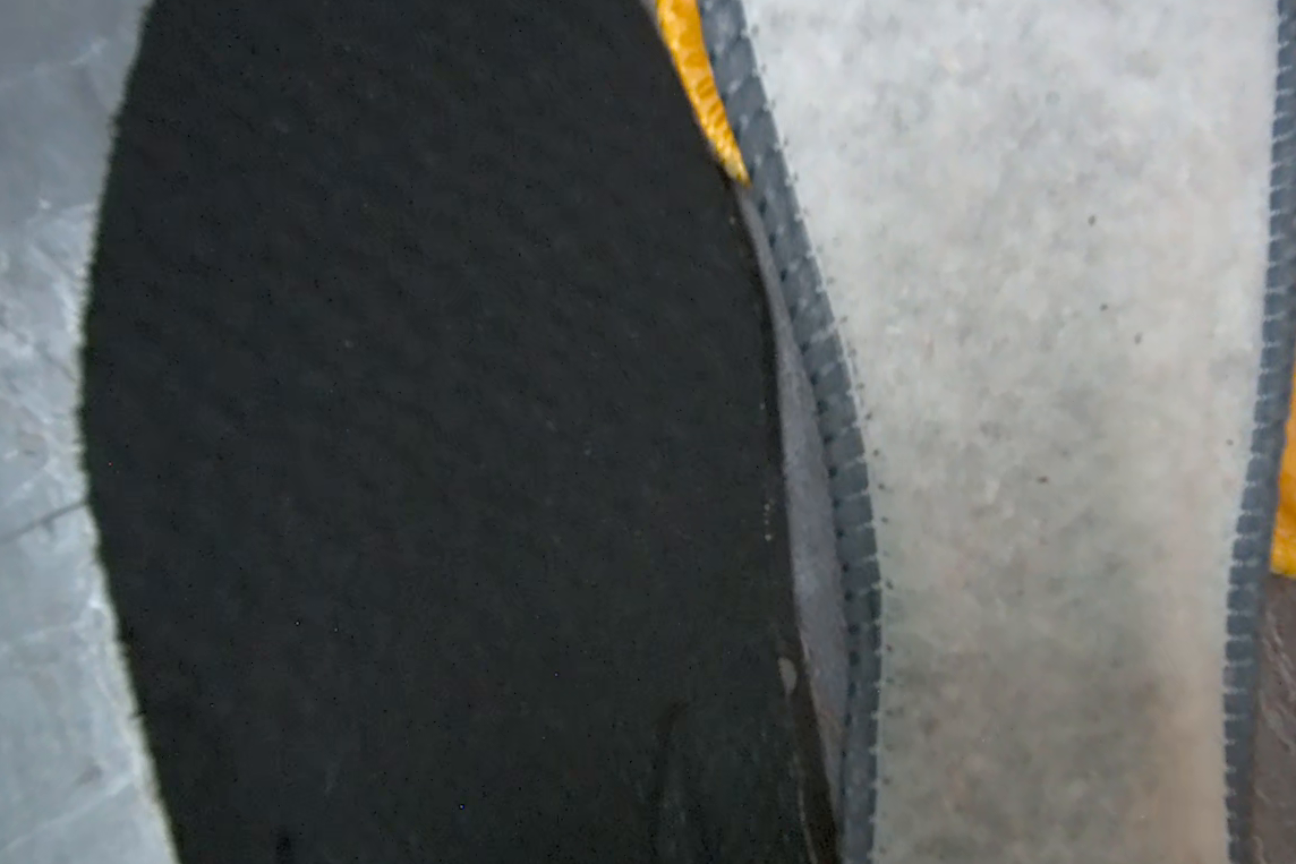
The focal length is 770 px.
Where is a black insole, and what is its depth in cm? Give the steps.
Position in the image: (432, 390)
Opposite edges: (109, 578), (780, 494)
Size in the image = √((780 - 109)² + (578 - 494)²) = 676 px
Physical size ≈ 8.0 cm
Depth = focal length · physical size / size in the image = 770 · 8.0 / 676 = 9.1 cm
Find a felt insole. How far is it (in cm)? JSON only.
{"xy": [1006, 40], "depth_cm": 10.0}
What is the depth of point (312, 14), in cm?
9.5
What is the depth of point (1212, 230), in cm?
10.4
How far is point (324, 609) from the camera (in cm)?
8.9
